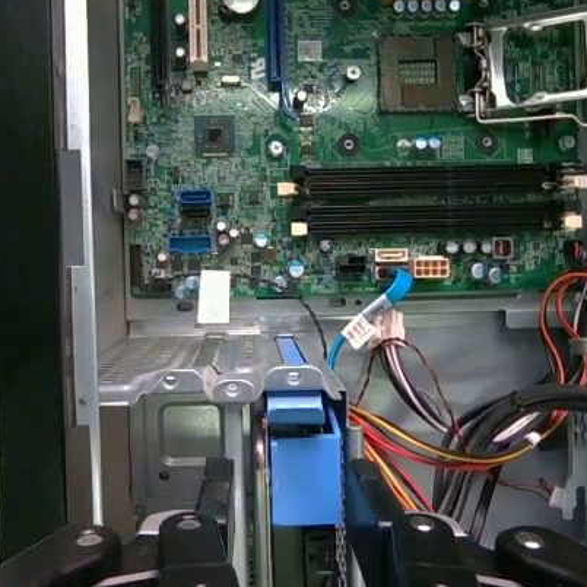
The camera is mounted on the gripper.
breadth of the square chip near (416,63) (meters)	0.04
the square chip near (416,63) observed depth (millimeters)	313
